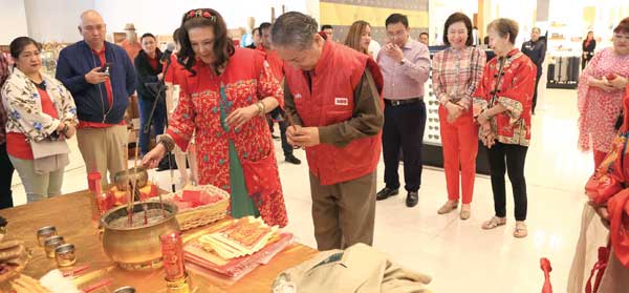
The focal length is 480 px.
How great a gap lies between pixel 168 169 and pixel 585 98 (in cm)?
411

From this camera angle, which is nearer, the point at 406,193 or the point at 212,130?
the point at 212,130

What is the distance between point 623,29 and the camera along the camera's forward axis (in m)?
3.04

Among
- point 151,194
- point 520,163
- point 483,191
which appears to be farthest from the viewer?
point 483,191

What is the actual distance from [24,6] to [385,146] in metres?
5.85

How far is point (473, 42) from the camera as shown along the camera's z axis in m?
3.42

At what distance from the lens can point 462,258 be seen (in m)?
2.93

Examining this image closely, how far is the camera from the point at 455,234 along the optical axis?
3.29 m

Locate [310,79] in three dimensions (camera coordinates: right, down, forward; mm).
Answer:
(-15, -277, 1969)

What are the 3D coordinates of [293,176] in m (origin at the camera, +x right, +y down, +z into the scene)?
(-0.22, 0.31, 4.90)

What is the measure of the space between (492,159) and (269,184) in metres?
1.66

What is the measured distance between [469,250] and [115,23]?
691 cm

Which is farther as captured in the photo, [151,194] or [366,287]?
[151,194]

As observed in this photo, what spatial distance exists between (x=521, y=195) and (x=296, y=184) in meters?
2.15

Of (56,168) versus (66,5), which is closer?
(56,168)

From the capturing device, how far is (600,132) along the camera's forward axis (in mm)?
3348

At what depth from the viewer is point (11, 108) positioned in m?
2.98

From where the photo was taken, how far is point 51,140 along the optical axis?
3.07 m

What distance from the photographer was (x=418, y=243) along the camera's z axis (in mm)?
3189

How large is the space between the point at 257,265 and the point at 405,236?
2.15m

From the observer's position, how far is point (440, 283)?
2.64 m

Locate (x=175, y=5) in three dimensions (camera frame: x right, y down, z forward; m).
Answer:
(-2.16, -2.18, 7.41)

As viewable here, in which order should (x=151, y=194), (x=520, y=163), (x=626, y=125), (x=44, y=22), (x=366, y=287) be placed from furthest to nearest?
(x=44, y=22) → (x=520, y=163) → (x=151, y=194) → (x=626, y=125) → (x=366, y=287)
